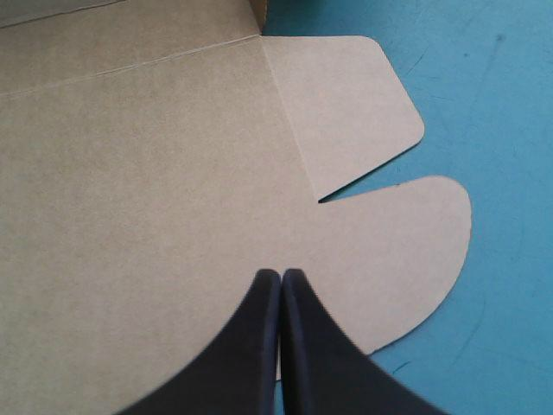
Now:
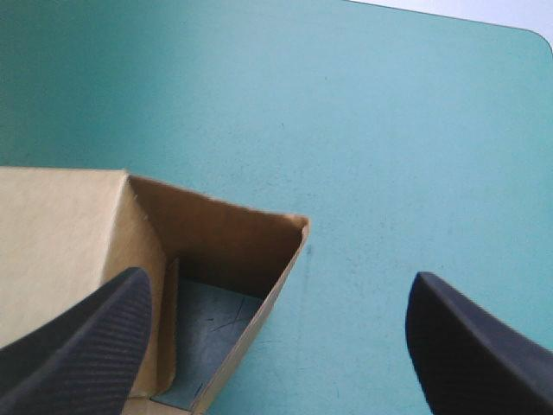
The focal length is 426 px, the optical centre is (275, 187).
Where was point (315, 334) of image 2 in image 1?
[495, 103]
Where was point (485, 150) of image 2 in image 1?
out of view
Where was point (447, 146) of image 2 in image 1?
out of view
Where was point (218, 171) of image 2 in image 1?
out of view
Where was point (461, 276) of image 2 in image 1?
out of view
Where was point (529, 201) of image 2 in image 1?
out of view
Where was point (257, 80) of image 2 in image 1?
out of view
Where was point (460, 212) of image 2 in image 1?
out of view
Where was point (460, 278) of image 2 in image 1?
out of view
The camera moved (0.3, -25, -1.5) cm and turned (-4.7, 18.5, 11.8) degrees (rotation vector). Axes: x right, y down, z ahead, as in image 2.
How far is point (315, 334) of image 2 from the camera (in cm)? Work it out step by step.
Same point in image 1: (495, 103)
Lens distortion: small
Corrected for the turn = (495, 103) rotated by (4.7, -18.5, -11.8) degrees = (322, 49)
Parallax in y = 49 - 334 = -285 px
Pixels from centre = 49 - 187 = -138 px
Depth = (focal length × move down - pixels from centre × move ahead) / parallax = (426 × (-25) - (-138) × (-1.5)) / (-285) = (-10650 - 207) / (-285) = -10857 / (-285) = 38.1 cm
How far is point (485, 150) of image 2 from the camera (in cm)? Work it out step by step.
Same point in image 1: out of view, so can't triangulate
Depth by eye ≈ 50.5 cm
